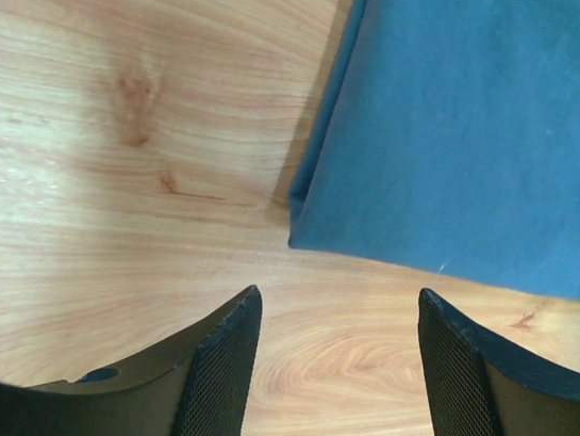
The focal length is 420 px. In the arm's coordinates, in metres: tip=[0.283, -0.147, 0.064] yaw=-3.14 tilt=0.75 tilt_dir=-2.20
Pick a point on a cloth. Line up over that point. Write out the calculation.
Cloth: at (494, 123)
Spot straight below the gripper: (282, 257)
Error right in the image ≈ 0.110 m
Error up in the image ≈ 0.062 m
Image right, in the arm's axes = (cos(yaw), sin(yaw)) = (cos(-3.14), sin(-3.14)) = (-1.000, -0.002)
Image up, in the arm's axes = (-sin(yaw), cos(yaw)) = (0.002, -1.000)
Move = error right × image right + error up × image up = 0.110 × (-1.000, -0.002) + 0.062 × (0.002, -1.000) = (-0.110, -0.062) m
New position = tip + move = (0.283, -0.147) + (-0.110, -0.062) = (0.173, -0.209) m
Length of the move = √((-0.110)² + (-0.062)²) = 0.126 m
Already lined up (within 0.02 m)? 0.126 ≥ 0.02, so no
